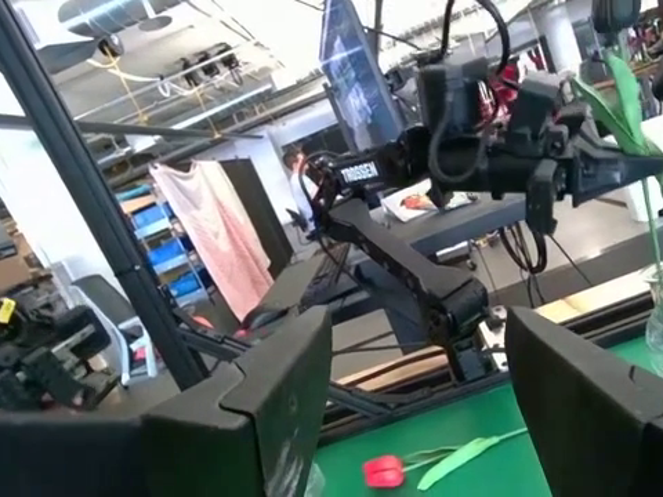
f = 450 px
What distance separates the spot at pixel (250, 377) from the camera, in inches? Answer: The camera is 2.8in from the spot at pixel (250, 377).
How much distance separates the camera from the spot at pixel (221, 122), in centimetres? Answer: Roughly 501.8cm from the viewpoint.
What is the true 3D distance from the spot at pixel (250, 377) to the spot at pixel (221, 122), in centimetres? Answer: approx 527.3cm
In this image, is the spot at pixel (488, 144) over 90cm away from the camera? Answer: Nope.
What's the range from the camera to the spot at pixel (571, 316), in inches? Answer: I'd say 25.2in.
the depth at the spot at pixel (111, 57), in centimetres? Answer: It's about 384.8cm away.
